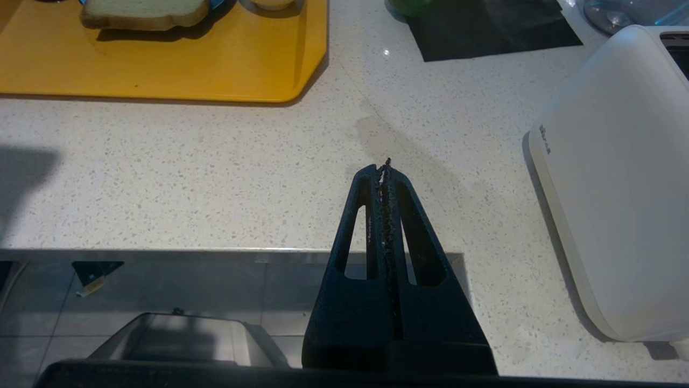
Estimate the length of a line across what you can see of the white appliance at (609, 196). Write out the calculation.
Physical span ≈ 24.3 cm
Edge pixels: (609, 40), (609, 335)
Span in pixels = 335 − 40 = 295 px
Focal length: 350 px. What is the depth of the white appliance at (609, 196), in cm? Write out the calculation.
Distance from the camera = focal length × physical span / span in pixels = 350 × 24.3 / 295 = 28.8 cm
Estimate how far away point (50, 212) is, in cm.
32.5
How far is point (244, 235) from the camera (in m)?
0.33
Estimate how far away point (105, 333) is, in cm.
104.8
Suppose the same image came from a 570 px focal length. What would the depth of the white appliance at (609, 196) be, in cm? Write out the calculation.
Distance from the camera = focal length × physical span / span in pixels = 570 × 24.3 / 295 = 47.0 cm
